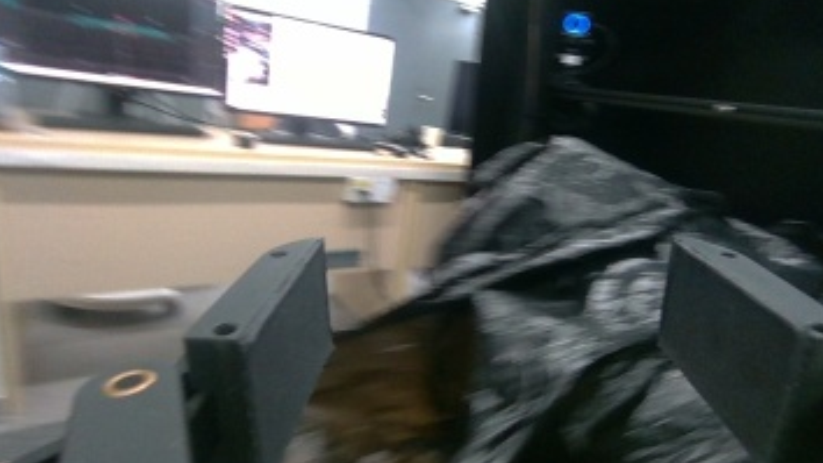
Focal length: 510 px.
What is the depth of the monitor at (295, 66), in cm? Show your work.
Real size ≈ 63.7 cm
Endpoints: (227, 57), (392, 80)
Size in the image = √((392 − 227)² + (80 − 57)²) = 167 px
Depth = focal length × real size ÷ size in the image = 510 × 63.7 ÷ 167 = 194.5 cm
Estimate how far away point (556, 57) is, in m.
1.625
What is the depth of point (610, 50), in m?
1.542
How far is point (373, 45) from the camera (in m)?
1.996
